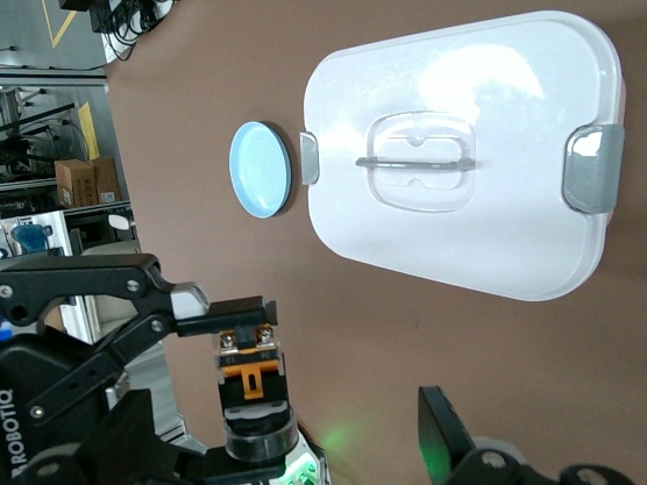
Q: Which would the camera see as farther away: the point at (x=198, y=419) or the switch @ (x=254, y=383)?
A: point at (x=198, y=419)
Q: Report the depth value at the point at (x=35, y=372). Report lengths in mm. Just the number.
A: 181
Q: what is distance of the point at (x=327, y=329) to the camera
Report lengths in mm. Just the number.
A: 832
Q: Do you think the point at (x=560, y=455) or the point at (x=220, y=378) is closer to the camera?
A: point at (x=220, y=378)
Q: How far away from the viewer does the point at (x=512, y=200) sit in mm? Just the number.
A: 381
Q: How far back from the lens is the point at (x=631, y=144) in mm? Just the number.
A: 441
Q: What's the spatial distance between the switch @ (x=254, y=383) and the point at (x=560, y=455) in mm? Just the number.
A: 529
